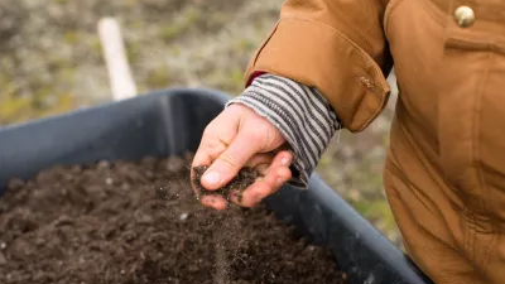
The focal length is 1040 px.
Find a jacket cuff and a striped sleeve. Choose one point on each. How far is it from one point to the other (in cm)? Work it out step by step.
Jacket cuff: pixel (325, 68), depth ~ 74.2 cm
Striped sleeve: pixel (294, 119), depth ~ 73.9 cm
Difference in the image plane ~ 4.2 cm
Depth difference = 74.2 - 73.9 = 0.3 cm
Distance = sqrt(difference in the image plane**2 + depth difference**2) = sqrt(4.2**2 + 0.3**2) = 4.2 cm
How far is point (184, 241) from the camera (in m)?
0.899
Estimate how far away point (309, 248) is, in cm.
89.4
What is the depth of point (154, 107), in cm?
103.4
